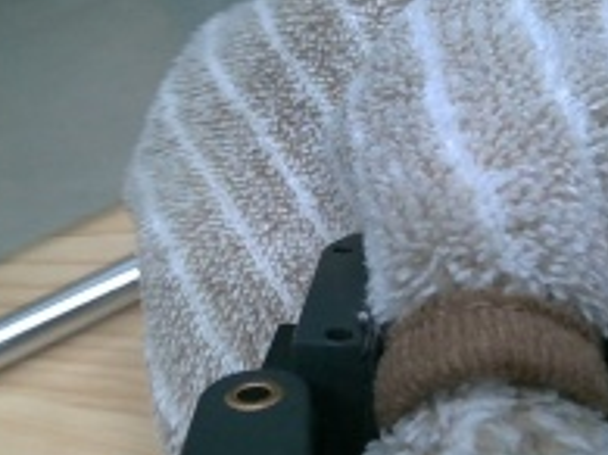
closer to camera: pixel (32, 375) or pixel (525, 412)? pixel (525, 412)
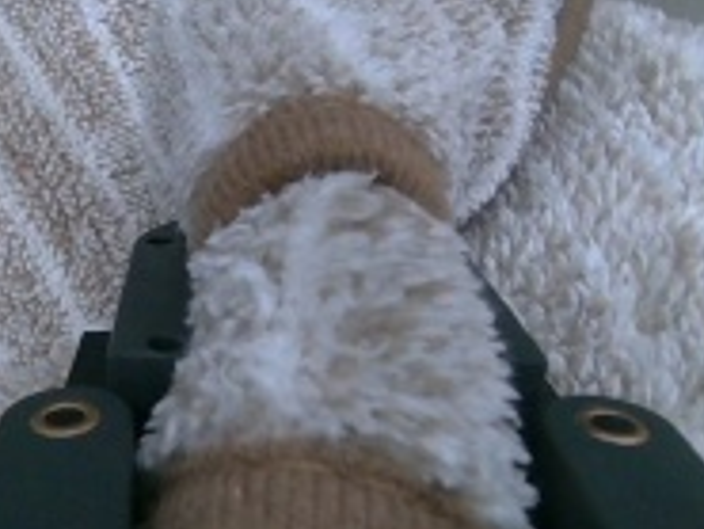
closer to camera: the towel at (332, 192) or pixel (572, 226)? towel at (332, 192)
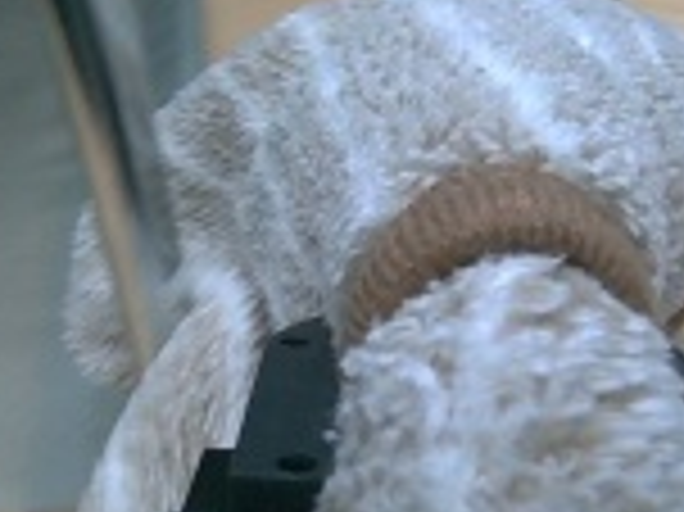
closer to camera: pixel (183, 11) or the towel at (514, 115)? towel at (514, 115)
